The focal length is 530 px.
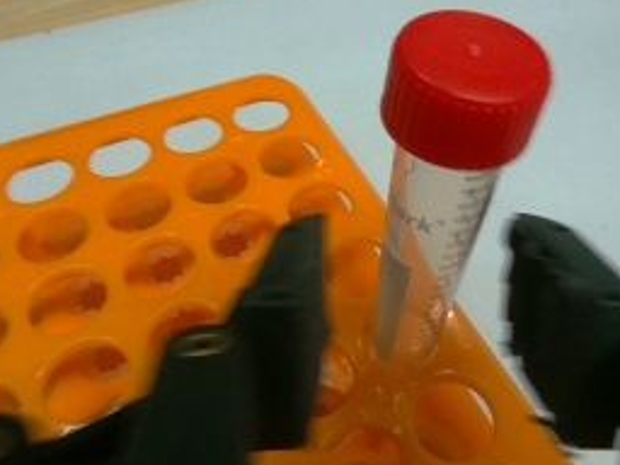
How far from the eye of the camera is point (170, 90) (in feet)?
0.853

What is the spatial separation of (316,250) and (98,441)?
4.2cm

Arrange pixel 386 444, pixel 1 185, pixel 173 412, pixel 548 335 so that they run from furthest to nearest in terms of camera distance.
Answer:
pixel 1 185
pixel 386 444
pixel 548 335
pixel 173 412

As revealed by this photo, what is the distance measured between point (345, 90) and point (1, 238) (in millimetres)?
162

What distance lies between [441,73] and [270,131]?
11.4 centimetres

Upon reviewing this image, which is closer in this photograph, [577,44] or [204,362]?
[204,362]

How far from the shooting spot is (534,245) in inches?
3.44

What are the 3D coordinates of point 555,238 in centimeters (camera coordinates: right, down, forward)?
(4.3, 0.1, 8.8)

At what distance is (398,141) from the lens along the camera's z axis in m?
0.070

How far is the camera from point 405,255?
87 mm

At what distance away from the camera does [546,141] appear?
23.0 cm

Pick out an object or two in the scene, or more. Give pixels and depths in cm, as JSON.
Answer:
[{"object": "orange rack", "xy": [39, 250], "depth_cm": 15.2}]

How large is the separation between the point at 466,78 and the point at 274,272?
0.040 meters

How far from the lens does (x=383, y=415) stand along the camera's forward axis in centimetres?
11.3

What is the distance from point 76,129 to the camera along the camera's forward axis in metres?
0.172

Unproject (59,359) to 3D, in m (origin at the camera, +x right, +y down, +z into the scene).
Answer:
(-0.057, 0.029, 0.126)

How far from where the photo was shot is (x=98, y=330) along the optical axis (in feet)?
0.426

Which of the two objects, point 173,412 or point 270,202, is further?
point 270,202
